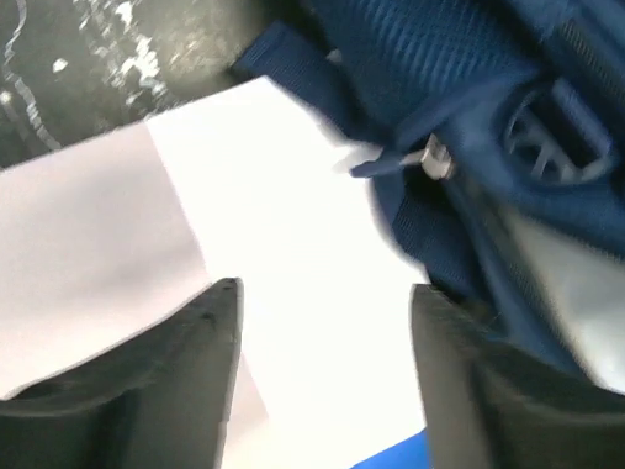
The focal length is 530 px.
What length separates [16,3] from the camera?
224 millimetres

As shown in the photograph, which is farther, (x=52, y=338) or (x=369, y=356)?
(x=369, y=356)

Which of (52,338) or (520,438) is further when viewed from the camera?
(52,338)

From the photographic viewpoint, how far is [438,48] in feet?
0.50

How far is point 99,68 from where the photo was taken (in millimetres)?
238

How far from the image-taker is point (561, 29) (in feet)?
0.46

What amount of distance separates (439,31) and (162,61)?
0.14 meters

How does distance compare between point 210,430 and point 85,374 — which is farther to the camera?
point 210,430

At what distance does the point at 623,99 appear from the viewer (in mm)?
136

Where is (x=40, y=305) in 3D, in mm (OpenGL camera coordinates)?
(-104, -27, -207)

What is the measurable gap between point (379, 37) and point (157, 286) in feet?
0.42

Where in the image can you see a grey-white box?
(64, 261)

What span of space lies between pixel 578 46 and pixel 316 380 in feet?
0.54

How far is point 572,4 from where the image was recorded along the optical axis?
0.14m

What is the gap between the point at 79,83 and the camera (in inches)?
9.37

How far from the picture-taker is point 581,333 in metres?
0.17

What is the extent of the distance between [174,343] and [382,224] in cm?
14.4

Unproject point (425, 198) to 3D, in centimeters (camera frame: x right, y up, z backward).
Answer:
(4.6, 1.5, -21.3)
